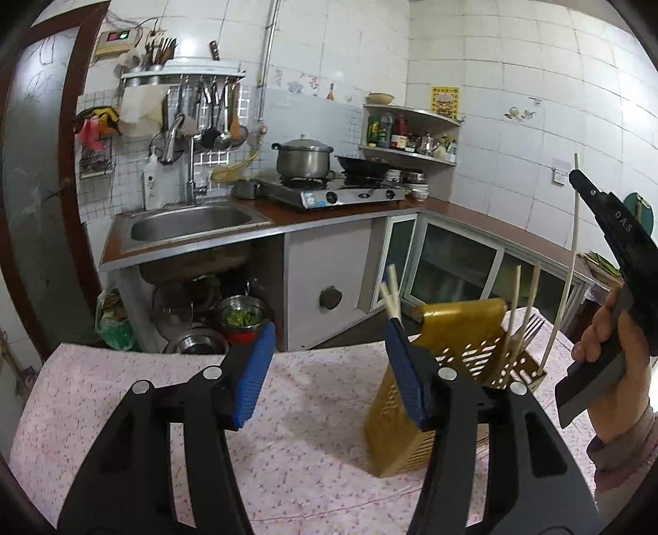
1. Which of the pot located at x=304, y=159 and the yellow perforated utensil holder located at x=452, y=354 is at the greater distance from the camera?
the pot
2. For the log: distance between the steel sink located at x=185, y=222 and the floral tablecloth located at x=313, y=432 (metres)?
0.931 metres
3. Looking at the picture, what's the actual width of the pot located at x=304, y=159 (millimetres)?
236 millimetres
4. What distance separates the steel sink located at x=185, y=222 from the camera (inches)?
35.3 inches
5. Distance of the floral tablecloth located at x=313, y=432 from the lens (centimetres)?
23.6 centimetres
